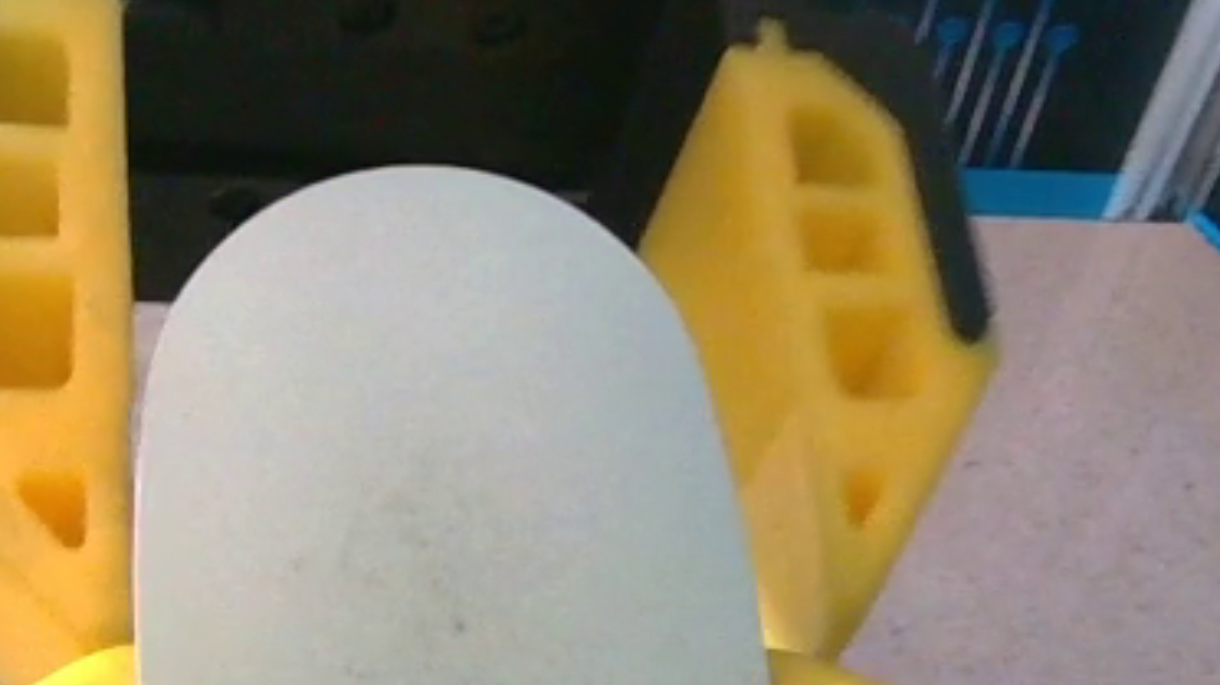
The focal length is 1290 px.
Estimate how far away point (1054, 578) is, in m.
0.546
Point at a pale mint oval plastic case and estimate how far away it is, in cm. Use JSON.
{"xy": [444, 447], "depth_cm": 8.6}
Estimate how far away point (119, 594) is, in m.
0.097
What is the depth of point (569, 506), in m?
0.084
